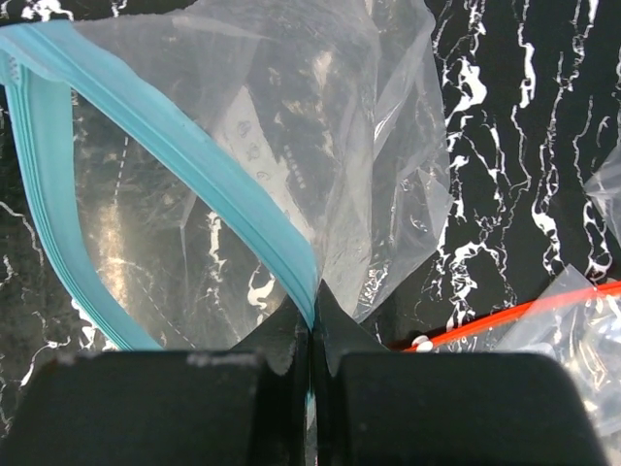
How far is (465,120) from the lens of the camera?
0.315m

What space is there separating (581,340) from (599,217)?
11.6 centimetres

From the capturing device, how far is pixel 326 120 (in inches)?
11.76

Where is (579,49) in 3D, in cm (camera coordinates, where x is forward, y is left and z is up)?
(32.4, -22.9, 16.1)

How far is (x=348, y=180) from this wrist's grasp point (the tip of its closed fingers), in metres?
0.176

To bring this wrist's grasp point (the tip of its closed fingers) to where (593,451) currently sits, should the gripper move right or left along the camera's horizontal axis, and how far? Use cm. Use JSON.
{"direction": "right", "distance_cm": 2.4}

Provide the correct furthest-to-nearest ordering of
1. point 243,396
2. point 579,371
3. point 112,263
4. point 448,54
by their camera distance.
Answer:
1. point 579,371
2. point 448,54
3. point 112,263
4. point 243,396

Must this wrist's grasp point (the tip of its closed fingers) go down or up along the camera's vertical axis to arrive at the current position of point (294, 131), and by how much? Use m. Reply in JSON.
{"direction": "up", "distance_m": 0.102}

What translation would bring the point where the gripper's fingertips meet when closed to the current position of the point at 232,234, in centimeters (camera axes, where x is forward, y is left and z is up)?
(14.6, 6.2, 2.1)

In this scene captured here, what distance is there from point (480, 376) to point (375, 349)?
4.7 cm

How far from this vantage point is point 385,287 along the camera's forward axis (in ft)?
1.064

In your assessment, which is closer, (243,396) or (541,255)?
(243,396)

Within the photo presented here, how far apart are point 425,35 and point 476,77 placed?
55 millimetres

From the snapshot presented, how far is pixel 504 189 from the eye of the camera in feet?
1.086

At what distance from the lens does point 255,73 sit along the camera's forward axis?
28.5 centimetres

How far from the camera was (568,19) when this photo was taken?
0.318m

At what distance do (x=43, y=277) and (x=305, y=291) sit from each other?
25.7cm

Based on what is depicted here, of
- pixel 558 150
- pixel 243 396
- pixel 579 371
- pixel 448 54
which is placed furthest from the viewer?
pixel 579 371

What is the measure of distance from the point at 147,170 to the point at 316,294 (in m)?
0.210

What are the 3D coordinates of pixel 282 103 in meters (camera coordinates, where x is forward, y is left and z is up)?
(0.292, 0.024, 0.103)

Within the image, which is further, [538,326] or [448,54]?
[538,326]

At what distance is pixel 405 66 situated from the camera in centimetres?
30.1

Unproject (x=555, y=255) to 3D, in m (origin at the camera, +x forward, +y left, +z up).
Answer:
(0.350, -0.224, -0.017)

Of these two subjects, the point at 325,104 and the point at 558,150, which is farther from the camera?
the point at 558,150

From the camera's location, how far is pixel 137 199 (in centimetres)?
27.9

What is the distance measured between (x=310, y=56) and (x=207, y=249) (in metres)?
0.168

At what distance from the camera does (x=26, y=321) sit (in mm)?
279
